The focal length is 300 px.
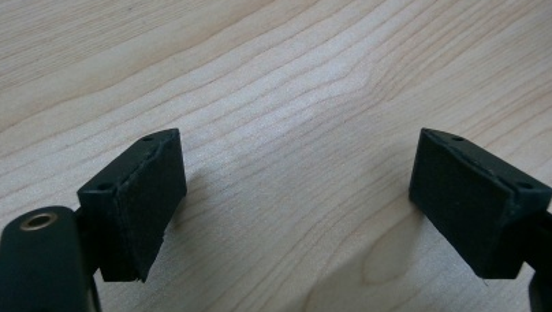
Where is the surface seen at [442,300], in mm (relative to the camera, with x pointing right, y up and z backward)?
(52, -45, -92)

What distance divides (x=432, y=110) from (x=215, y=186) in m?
0.091

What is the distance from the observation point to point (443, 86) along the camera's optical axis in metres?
0.124

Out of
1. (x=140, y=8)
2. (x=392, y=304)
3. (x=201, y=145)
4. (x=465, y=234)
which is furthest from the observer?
(x=140, y=8)

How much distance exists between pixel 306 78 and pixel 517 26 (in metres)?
0.107

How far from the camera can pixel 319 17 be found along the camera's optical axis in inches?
5.48

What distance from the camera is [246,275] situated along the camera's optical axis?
9.5cm

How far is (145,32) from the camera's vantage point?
0.441 ft

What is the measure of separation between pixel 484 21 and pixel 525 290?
4.68 inches

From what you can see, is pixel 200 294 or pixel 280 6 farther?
pixel 280 6

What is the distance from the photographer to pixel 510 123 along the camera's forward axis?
0.386 feet

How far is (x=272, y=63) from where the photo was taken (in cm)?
12.8

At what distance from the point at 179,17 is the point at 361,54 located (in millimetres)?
86

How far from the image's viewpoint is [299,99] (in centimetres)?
12.1

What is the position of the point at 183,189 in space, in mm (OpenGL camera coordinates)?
(-31, -11, -101)

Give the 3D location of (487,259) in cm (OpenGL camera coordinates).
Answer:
(4.5, -2.2, -6.3)

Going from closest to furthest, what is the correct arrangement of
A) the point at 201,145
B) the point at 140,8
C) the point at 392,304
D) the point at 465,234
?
the point at 465,234 < the point at 392,304 < the point at 201,145 < the point at 140,8

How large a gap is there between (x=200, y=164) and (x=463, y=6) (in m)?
0.147

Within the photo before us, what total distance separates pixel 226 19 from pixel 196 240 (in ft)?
0.326

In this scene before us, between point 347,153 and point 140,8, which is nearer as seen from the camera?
point 347,153

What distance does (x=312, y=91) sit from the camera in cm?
12.3

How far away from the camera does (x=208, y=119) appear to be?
0.117m

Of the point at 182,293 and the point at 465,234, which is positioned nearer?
the point at 465,234
